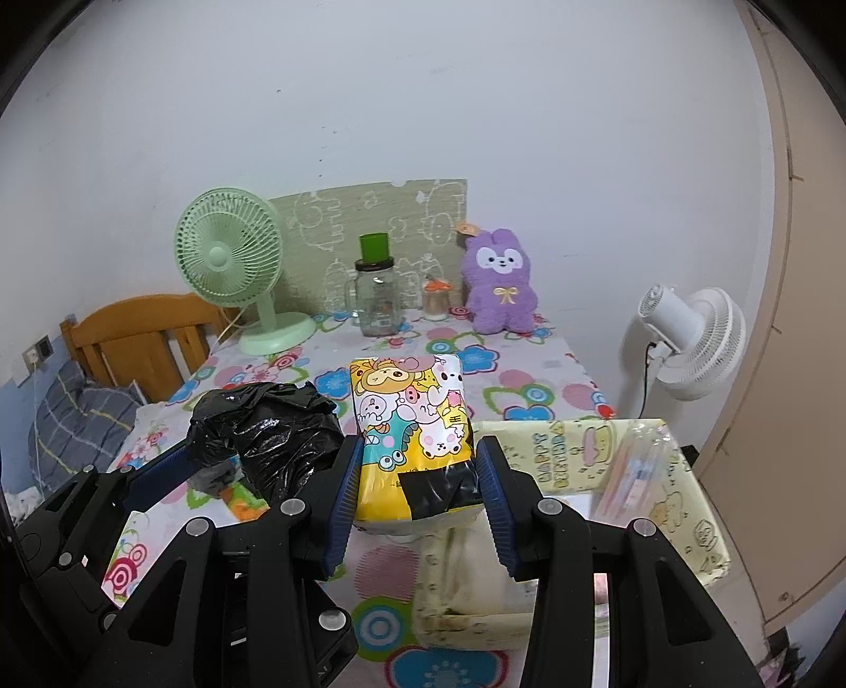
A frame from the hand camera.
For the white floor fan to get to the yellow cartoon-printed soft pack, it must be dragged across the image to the left.
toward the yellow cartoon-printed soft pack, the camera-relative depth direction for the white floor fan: closer
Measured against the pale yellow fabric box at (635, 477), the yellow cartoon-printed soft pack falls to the left in the image.
